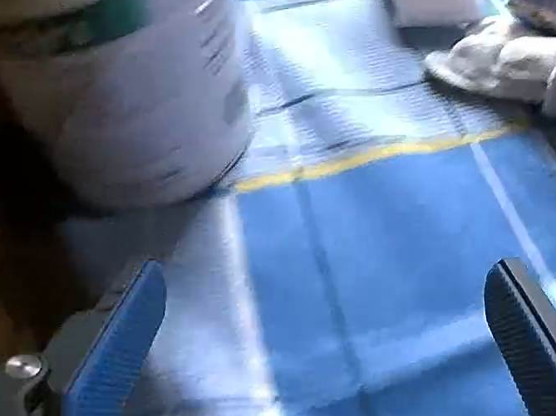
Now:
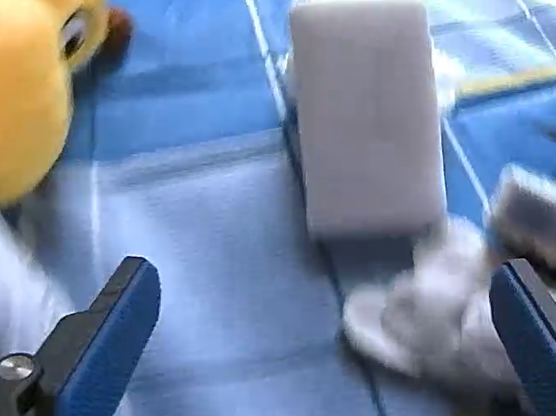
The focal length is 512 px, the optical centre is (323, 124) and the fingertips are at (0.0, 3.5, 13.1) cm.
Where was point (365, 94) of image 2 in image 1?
out of view
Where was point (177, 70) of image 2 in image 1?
out of view
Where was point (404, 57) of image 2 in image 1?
out of view
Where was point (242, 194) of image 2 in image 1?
[354, 10]
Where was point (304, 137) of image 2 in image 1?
out of view
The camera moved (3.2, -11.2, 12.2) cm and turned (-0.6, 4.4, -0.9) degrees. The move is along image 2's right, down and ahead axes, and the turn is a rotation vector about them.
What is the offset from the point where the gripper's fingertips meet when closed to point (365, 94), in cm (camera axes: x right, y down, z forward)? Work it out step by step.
Same point in image 1: out of view, so can't triangulate
Depth ≈ 20.3 cm
Right of the camera = (x - centre x) * depth / focal length = (365 - 323) * 20.3 / 512 = 1.7 cm
Down from the camera = (y - centre y) * depth / focal length = (94 - 124) * 20.3 / 512 = -1.2 cm
From the fingertips = (right, down, depth) - fingertips = (1.7, -1.2, 20.3) - (0.0, 3.5, 13.1) = (1.7, -4.7, 7.2) cm
Would closing now pinch that exact spot? no
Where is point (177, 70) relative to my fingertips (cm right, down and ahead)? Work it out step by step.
Same point in image 1: out of view, so can't triangulate
Depth ≈ 26.7 cm
Right of the camera ≈ -7.9 cm
Down from the camera ≈ -2.9 cm
From the fingertips = (right, down, depth) - fingertips = (-7.9, -2.9, 26.7) - (0.0, 3.5, 13.1) = (-7.9, -6.4, 13.6) cm
Would closing now pinch that exact spot? no
